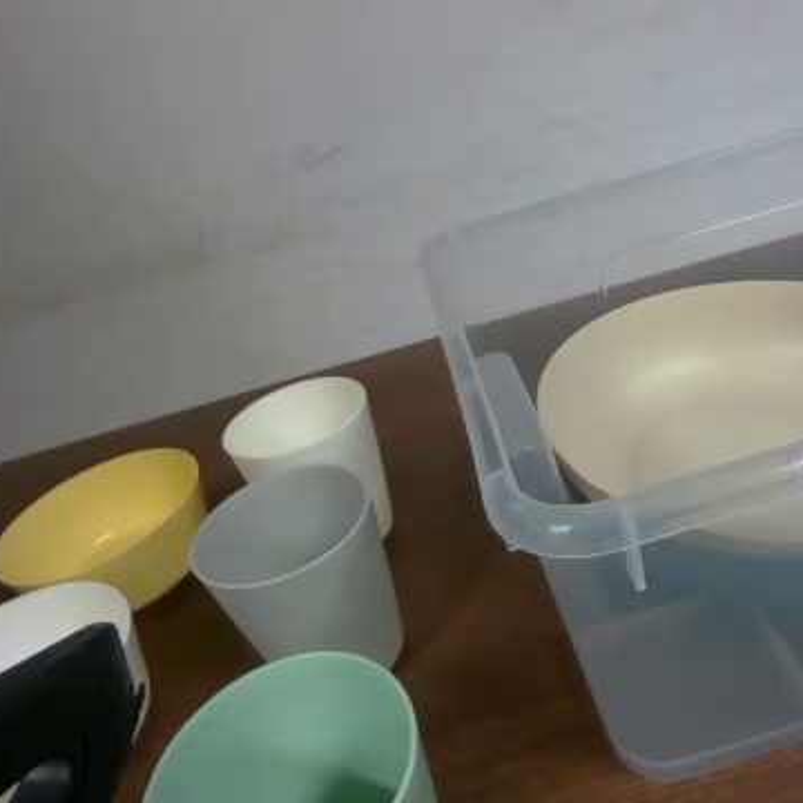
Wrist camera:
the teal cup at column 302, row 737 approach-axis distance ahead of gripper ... 9.1 cm
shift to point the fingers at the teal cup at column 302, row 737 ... left by 5.9 cm, then down by 12.8 cm
